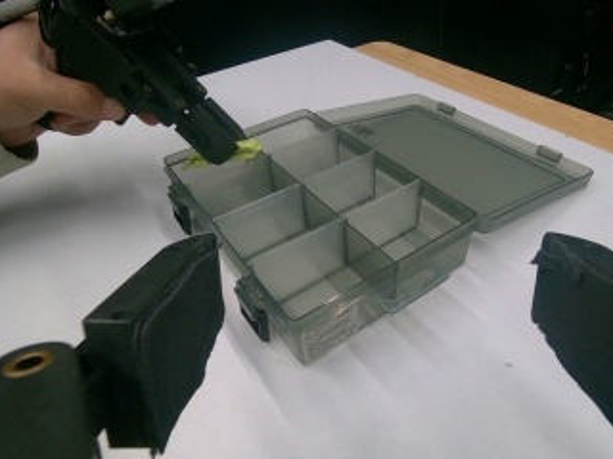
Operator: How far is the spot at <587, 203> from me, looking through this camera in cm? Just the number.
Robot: 29.5
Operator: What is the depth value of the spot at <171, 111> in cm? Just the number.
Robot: 28.0
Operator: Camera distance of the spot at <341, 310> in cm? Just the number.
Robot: 20.2
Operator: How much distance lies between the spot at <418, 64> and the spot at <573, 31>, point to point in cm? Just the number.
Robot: 122.8
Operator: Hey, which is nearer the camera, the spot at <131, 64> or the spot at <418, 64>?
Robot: spot at <131, 64>
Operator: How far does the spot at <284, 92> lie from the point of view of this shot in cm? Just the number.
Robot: 50.0
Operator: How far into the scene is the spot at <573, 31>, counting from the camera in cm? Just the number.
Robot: 139.2
